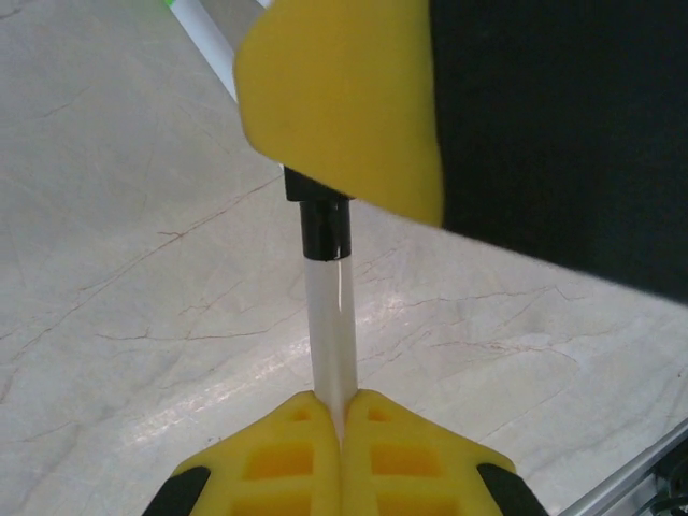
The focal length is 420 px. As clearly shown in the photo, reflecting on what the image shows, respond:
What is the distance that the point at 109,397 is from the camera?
153mm

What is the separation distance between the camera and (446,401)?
0.715ft

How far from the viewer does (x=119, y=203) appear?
14.3 centimetres

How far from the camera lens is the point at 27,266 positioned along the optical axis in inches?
5.35

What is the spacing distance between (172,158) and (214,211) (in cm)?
2.3

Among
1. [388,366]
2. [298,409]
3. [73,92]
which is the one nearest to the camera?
[298,409]

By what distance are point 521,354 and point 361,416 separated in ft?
0.61

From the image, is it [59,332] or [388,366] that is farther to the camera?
[388,366]

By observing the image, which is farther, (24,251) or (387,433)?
(24,251)

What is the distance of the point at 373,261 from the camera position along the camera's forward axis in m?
0.19

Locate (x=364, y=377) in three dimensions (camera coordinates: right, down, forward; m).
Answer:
(0.013, 0.055, 0.195)

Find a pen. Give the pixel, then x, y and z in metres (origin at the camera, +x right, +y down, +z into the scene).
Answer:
(331,324), at (-0.001, 0.013, 0.082)

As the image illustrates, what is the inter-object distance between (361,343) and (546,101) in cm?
16.4

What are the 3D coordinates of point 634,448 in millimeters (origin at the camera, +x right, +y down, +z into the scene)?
(211, 135, 297)

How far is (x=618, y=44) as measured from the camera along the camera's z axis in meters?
0.03

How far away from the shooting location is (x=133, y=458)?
0.16 meters

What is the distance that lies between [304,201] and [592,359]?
255mm

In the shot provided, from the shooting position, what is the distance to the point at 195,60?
14.4 cm
